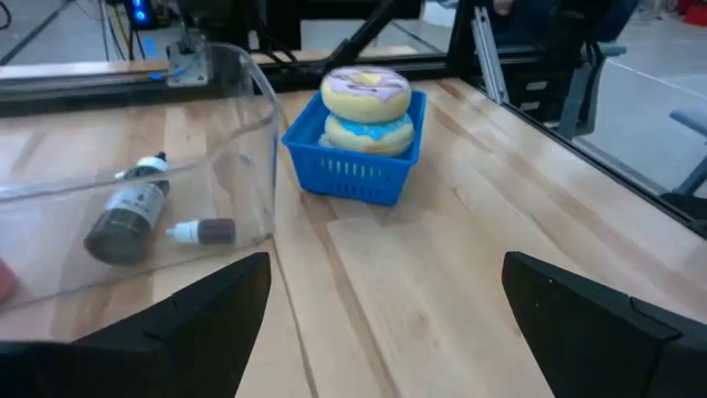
If a robot told to pick up whichever of the iced donut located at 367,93 or the small bottle located at 212,231 is on the right grabbed the wrong one, which did it grab?
The small bottle

If the aim is to nudge the iced donut so it ends up further from the small bottle located at 212,231, should the gripper contact the iced donut on its left or right side from the camera's perspective?
Left

